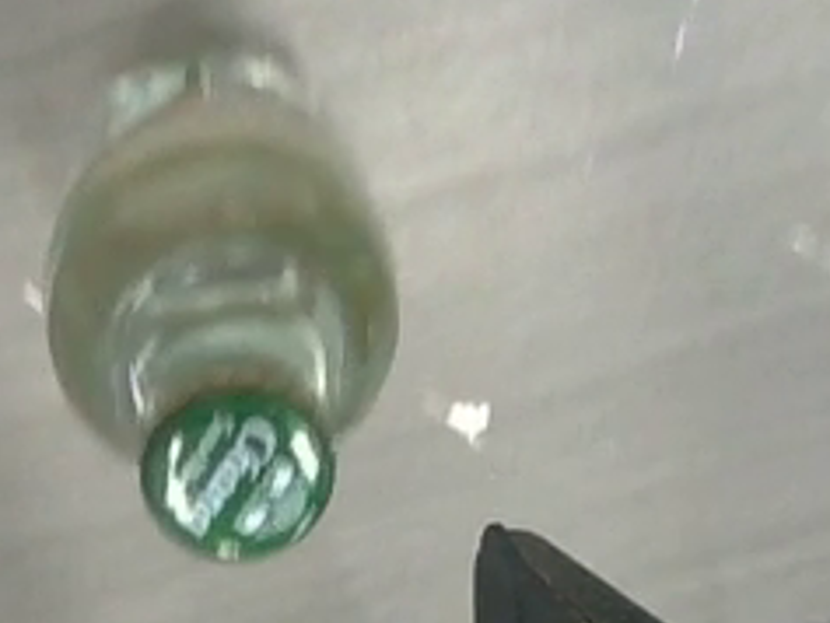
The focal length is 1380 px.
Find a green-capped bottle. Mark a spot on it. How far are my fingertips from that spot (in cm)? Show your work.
Where the fingertips would meet: at (194, 531), depth ≈ 14.9 cm
Green-capped bottle: at (225, 316), depth ≈ 20.5 cm
Forward = object depth - fingertip depth = 20.5 - 14.9 = 5.6 cm
Right of the fingertips ≈ 0.4 cm
Down from the fingertips ≈ -2.6 cm
Straight-line distance = √(forward² + right² + down²) = √(5.6² + 0.4² + (-2.6)²) = 6.2 cm
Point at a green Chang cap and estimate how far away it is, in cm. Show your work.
Location: (239, 470)
Edges: (141, 477), (334, 477)
Apparent span = 334 - 141 = 193 px
Actual span ≈ 2.7 cm
Distance from the camera = focal length · actual span / apparent span = 1380 · 2.7 / 193 = 19.3 cm
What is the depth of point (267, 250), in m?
0.216
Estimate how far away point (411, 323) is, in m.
0.365
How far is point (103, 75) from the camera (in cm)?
33.6
